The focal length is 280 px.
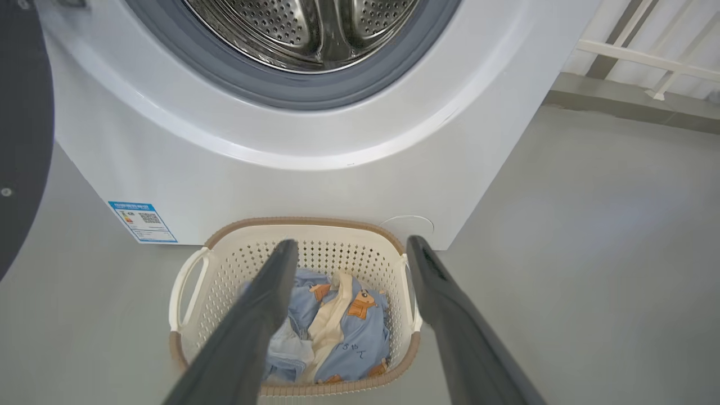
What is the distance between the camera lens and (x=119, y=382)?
358mm

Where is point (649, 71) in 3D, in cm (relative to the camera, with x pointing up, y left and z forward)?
(56.2, -127.8, 114.4)

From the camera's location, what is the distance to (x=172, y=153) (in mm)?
335

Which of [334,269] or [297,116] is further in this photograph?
[334,269]

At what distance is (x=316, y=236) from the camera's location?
440mm

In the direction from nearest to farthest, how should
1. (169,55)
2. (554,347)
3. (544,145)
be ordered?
(169,55) < (554,347) < (544,145)

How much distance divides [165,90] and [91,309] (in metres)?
0.371

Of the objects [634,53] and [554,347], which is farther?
[634,53]

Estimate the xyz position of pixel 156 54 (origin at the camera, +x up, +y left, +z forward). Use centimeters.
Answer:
(14.2, 19.8, 26.5)

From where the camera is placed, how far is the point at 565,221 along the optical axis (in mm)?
675

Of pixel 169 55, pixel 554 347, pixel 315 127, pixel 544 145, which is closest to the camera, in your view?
pixel 169 55

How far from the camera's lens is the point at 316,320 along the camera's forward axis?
405 mm

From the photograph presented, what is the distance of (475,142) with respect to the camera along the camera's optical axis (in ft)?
1.145

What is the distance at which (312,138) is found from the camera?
0.352 metres

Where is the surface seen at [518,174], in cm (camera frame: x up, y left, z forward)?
(6.9, -45.4, 78.4)

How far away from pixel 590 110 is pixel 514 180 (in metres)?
0.757

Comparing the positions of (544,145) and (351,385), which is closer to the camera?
(351,385)

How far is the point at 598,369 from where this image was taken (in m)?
0.440

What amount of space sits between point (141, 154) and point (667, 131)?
1.764 meters

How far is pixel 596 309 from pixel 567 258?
0.367ft

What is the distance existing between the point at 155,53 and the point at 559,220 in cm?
83.0

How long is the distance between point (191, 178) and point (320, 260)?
0.230m

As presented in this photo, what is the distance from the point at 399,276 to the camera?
39.9 cm
